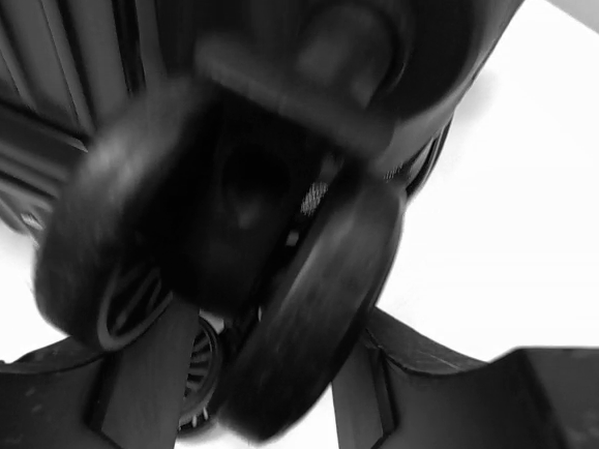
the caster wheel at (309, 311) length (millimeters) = 44
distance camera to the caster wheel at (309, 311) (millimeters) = 57
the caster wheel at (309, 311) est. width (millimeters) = 13
